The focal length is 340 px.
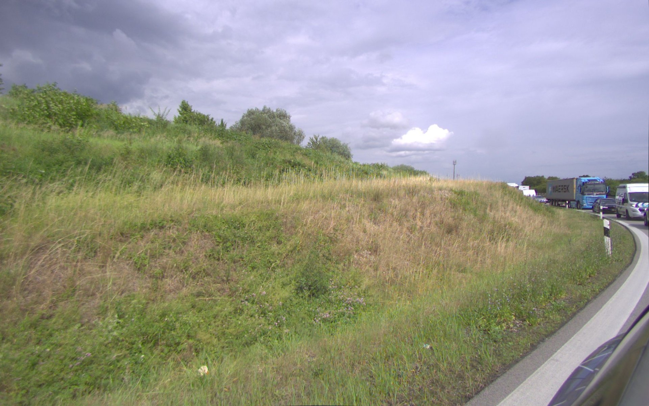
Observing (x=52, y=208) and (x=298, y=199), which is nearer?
(x=52, y=208)

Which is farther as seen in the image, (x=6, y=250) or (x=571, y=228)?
(x=571, y=228)

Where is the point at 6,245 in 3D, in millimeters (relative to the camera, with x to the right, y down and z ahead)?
(-4003, 572, 4282)

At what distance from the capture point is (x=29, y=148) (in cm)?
1019

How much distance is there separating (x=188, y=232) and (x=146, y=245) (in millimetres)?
887

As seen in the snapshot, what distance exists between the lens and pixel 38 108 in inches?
562

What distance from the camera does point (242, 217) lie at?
22.0ft

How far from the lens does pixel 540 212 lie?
73.1 feet

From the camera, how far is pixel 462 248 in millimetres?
10247

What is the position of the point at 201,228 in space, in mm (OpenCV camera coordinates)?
(-2149, 511, 6087)

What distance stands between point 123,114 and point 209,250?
15.3 meters

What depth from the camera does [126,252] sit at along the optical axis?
16.6ft

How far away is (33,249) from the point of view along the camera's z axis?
14.6 ft

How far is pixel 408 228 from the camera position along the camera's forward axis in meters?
10.1

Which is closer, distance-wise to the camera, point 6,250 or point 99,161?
point 6,250

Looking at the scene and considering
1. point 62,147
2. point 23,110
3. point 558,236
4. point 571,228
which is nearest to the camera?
point 62,147

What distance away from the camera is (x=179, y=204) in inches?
275

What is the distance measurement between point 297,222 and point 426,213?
6.05 m

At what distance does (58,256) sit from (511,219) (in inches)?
656

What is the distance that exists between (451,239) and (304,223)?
5272 millimetres

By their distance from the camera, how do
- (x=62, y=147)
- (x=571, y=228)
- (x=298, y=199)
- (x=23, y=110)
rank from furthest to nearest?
1. (x=571, y=228)
2. (x=23, y=110)
3. (x=62, y=147)
4. (x=298, y=199)

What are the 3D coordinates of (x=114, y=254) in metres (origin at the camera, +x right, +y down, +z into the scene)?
(-3.01, 0.77, 4.90)

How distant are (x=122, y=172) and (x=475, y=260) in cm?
1088
